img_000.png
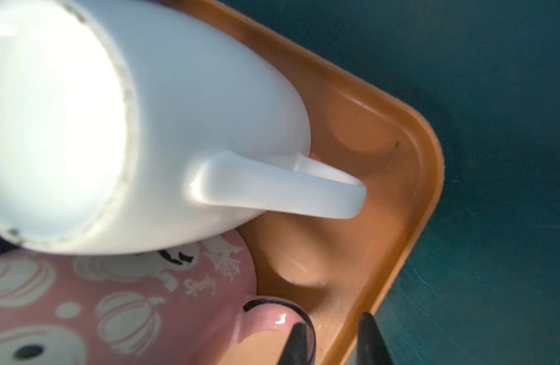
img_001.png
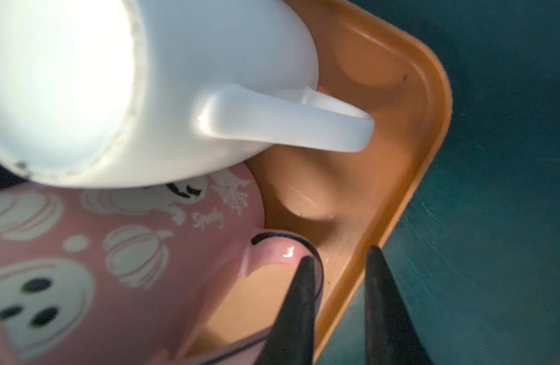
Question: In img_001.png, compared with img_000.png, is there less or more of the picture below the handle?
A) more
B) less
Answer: A

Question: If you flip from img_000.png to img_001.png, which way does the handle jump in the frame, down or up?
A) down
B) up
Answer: B

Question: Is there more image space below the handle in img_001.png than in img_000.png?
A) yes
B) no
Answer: A

